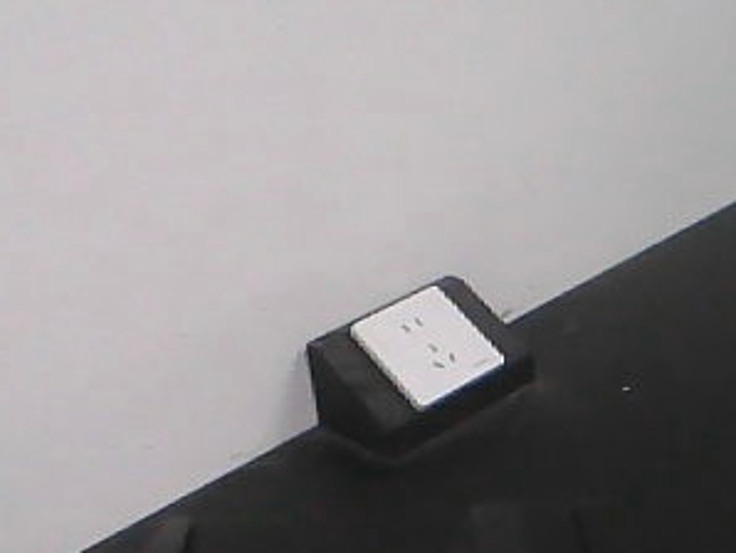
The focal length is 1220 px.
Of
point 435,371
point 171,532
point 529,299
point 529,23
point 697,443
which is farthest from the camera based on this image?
point 529,299

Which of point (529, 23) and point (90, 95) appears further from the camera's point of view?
point (529, 23)

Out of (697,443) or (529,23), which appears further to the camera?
(529,23)

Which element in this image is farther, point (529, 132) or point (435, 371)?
point (529, 132)

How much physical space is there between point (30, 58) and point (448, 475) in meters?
0.374

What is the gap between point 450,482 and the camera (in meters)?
0.805

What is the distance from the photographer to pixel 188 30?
765 mm

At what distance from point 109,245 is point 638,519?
36.6cm

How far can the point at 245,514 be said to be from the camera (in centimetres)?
80.6

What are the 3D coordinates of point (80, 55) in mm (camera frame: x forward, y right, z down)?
(724, -169, -130)

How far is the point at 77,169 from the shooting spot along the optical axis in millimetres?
738

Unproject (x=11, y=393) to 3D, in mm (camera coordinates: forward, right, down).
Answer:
(743, -217, 72)

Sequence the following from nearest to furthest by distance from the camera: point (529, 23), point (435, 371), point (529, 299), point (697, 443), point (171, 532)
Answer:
point (171, 532), point (697, 443), point (435, 371), point (529, 23), point (529, 299)

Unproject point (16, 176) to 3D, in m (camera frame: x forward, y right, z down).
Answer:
(0.715, -0.205, -0.058)

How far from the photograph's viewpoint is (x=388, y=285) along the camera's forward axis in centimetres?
91.7

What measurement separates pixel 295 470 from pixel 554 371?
0.214 metres

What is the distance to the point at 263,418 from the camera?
0.871 m

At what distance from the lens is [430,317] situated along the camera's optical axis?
90.0cm

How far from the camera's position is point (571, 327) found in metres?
0.980

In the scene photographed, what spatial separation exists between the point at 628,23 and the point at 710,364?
30.3 cm

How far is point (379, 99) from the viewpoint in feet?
2.859

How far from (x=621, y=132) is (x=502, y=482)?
1.250 feet

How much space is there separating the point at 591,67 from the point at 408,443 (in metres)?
0.363
